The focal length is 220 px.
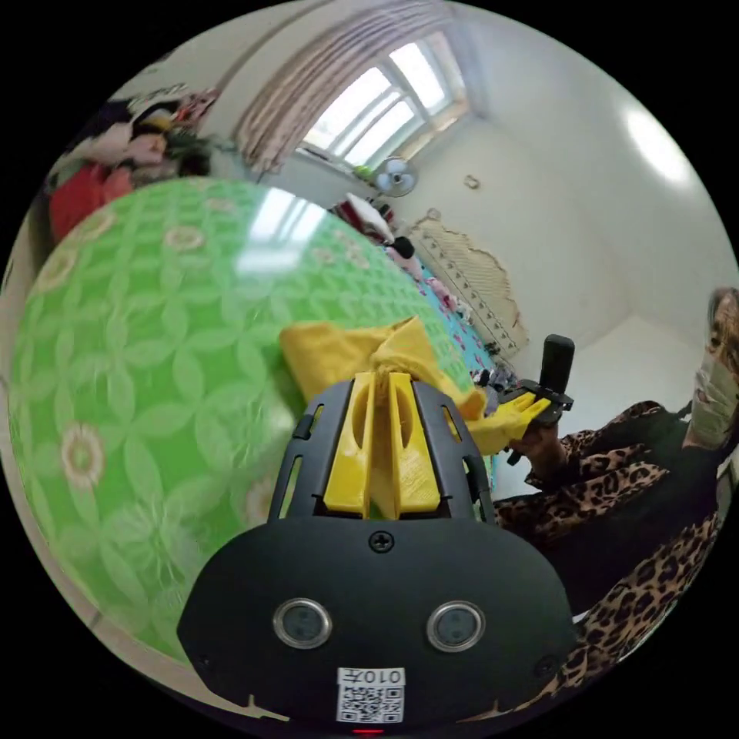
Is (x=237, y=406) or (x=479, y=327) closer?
(x=237, y=406)

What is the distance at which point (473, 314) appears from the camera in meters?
2.656

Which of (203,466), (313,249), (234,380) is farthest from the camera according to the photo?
(313,249)

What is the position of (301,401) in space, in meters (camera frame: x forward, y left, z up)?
(0.268, 0.089, -0.031)

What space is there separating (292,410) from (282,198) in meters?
0.712

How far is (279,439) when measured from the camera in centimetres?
22.5

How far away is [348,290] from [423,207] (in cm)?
298.8

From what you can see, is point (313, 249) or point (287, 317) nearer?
point (287, 317)

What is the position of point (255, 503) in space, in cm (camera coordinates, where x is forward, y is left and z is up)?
(17.3, 11.4, -12.4)

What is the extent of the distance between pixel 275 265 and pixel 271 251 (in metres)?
0.046

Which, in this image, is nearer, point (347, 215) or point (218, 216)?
point (218, 216)

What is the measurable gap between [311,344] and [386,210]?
333.4 cm

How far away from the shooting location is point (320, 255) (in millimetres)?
484

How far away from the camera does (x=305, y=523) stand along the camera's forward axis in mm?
49

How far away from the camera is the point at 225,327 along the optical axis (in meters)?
0.240

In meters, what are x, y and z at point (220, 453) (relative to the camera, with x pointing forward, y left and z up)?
(0.175, 0.148, -0.075)

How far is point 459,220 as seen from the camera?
2308mm

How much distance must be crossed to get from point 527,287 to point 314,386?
3.177 meters

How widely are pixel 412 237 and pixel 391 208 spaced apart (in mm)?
593

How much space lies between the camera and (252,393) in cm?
22.8

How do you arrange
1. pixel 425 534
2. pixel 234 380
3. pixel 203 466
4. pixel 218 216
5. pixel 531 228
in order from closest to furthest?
1. pixel 425 534
2. pixel 203 466
3. pixel 234 380
4. pixel 218 216
5. pixel 531 228

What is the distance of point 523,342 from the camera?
2.572 meters

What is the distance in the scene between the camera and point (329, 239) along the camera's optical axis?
569 millimetres
